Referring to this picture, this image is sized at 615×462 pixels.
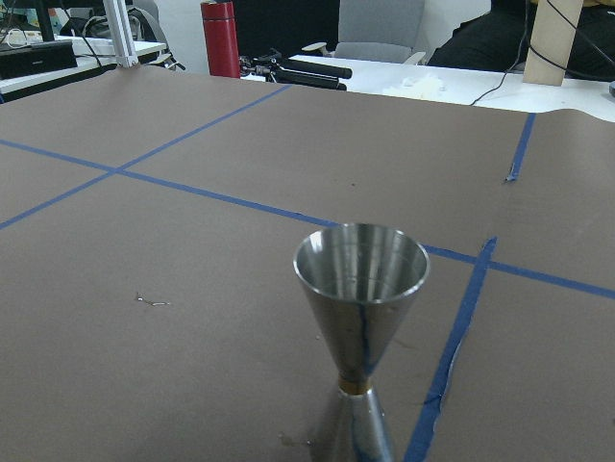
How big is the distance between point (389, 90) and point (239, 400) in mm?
970

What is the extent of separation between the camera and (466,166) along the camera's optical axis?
0.496 m

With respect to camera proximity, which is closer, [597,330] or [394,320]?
[394,320]

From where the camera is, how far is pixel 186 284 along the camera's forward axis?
13.18 inches

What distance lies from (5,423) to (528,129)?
2.032 feet

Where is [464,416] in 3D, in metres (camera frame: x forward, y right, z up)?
(0.236, 0.083, -0.096)

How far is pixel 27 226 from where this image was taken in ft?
1.353

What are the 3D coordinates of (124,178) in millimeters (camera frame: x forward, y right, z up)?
(493, -202, 61)

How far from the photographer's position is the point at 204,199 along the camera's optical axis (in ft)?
1.467

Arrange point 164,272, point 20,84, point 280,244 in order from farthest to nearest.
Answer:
1. point 20,84
2. point 280,244
3. point 164,272

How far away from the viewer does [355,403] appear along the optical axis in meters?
0.195

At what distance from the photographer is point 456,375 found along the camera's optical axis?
257 mm

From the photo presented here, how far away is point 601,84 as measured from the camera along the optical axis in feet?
3.727

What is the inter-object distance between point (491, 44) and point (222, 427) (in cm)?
140.1

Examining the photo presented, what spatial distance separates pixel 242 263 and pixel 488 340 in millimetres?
187

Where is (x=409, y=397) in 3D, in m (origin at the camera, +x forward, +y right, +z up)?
(0.246, 0.056, -0.090)

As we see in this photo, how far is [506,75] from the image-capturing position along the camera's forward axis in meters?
1.224

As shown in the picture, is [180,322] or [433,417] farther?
[180,322]

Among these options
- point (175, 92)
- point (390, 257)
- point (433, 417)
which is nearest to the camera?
point (390, 257)

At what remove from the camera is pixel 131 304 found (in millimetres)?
317

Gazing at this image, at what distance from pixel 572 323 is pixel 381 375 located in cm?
13.5

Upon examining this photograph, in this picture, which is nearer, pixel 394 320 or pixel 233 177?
pixel 394 320

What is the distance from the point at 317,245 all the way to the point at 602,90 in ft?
3.957
